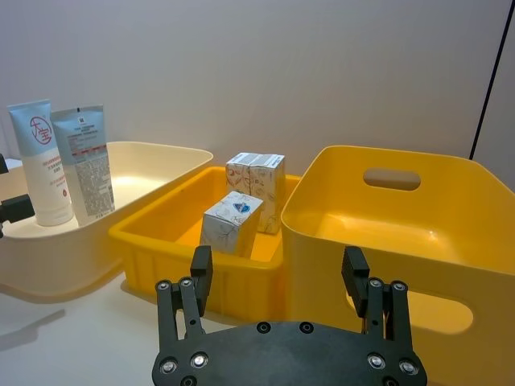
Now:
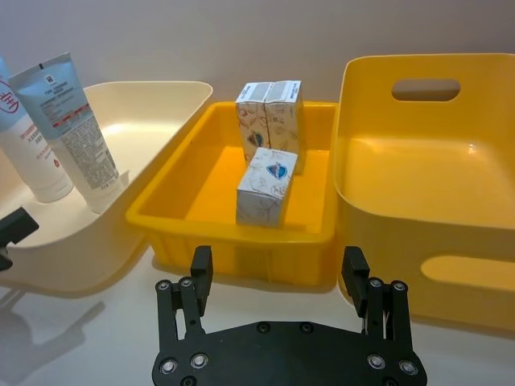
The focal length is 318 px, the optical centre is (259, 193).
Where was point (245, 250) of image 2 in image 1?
hidden
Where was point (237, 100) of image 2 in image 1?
[228, 162]
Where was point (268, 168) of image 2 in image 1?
[234, 204]
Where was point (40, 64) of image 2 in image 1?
[78, 108]
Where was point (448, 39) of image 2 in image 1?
[408, 141]
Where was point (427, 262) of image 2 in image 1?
hidden
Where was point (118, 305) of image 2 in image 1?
[78, 315]
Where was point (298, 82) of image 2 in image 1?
[282, 156]
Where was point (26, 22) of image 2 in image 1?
[78, 88]
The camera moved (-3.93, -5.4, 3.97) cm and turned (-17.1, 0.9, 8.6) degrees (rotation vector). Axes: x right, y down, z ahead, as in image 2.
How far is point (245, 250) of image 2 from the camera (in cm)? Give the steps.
Same point in image 1: hidden, so can't triangulate
Depth: about 26.3 cm
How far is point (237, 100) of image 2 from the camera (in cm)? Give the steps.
Same point in image 1: (228, 162)
Lens distortion: small
Corrected for the turn = (228, 162) rotated by (17.1, -0.9, -8.6) degrees = (208, 66)
Disparity in y = 66 - 100 = -34 px
Pixels from centre = 66 - 193 = -127 px
Depth = (focal length * move down - pixels from centre * move ahead) / disparity = (318 * (-5.4) - (-127) * 3.97) / (-34) = (-1717.2 - (-504.19)) / (-34) = -1213.01 / (-34) = 35.7 cm
